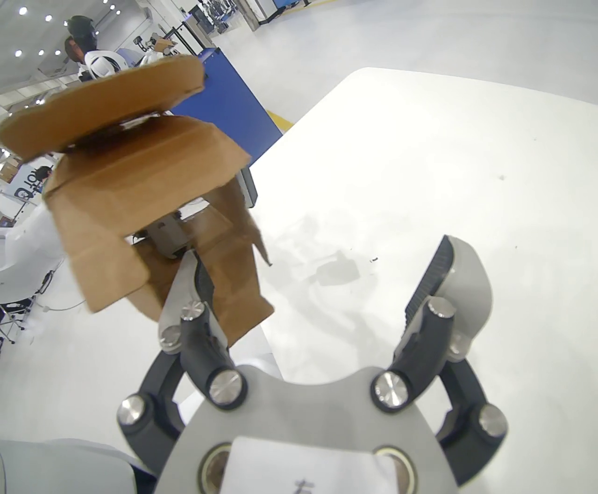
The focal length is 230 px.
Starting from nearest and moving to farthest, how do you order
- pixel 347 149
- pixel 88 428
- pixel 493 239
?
pixel 493 239
pixel 347 149
pixel 88 428

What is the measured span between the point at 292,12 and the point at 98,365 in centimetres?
644.5

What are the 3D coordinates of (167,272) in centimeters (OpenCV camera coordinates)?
(-9.7, 2.5, 15.3)

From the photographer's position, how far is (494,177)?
0.312 meters

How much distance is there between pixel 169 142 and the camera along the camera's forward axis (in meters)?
0.103

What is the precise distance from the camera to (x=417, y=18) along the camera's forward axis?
2017mm

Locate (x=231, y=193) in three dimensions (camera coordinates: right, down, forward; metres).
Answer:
(-0.048, -0.028, 0.142)

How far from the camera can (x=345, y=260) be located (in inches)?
14.05

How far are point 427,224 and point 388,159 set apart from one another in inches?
6.20

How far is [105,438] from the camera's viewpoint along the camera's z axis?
1.253 m

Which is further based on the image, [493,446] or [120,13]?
[120,13]

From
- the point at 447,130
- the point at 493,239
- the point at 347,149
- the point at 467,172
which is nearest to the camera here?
the point at 493,239

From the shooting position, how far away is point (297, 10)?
4.315 metres

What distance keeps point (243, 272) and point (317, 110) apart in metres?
0.604

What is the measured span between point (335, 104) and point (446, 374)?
0.661 metres

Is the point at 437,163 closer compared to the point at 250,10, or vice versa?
the point at 437,163

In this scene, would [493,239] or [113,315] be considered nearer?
[493,239]

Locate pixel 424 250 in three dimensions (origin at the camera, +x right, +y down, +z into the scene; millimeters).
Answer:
(162, 18, 308)

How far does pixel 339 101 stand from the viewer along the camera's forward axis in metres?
0.597

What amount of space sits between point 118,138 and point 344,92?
64.0cm

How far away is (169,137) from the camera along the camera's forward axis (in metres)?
0.105

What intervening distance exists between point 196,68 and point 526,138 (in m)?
0.437

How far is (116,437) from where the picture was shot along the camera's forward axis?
4.023ft
